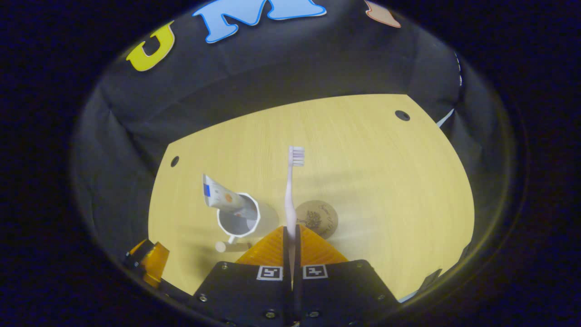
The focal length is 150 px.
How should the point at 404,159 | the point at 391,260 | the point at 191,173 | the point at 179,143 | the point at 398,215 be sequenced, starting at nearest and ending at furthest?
the point at 391,260
the point at 398,215
the point at 404,159
the point at 191,173
the point at 179,143

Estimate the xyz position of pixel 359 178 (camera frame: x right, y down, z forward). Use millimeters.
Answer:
(162, 2, 304)

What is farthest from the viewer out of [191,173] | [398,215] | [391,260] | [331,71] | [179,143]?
[179,143]

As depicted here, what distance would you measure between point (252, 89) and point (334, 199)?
0.465 m

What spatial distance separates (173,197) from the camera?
0.427 metres

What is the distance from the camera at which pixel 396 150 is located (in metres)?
0.304

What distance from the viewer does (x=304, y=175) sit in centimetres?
34.8

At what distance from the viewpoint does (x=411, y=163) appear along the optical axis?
10.81 inches

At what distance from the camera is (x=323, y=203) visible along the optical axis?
0.298 m

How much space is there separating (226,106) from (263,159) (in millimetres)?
313

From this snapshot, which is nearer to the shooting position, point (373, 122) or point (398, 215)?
point (398, 215)

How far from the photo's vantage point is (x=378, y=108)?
38.7cm

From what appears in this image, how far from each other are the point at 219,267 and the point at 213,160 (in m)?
0.453

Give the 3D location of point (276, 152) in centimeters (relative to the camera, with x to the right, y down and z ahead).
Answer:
(-2.8, -8.0, 40.8)

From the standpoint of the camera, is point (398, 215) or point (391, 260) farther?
point (398, 215)

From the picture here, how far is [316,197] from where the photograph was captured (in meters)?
0.313

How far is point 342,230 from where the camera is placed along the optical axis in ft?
0.865

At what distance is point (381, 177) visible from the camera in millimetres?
287

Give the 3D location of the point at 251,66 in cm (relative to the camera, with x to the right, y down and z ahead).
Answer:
(-10.7, -38.4, 32.5)

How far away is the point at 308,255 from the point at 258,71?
0.516 metres

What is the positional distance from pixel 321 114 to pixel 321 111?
2.4 cm

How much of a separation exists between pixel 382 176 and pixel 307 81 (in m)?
0.402
